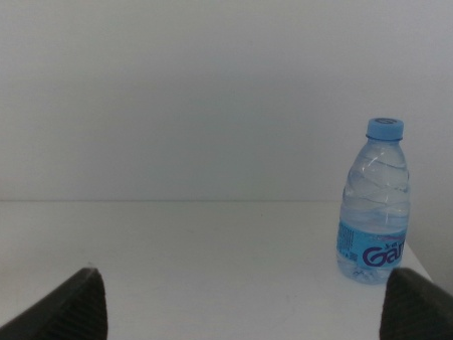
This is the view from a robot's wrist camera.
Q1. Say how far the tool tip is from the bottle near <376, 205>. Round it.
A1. roughly 0.35 meters

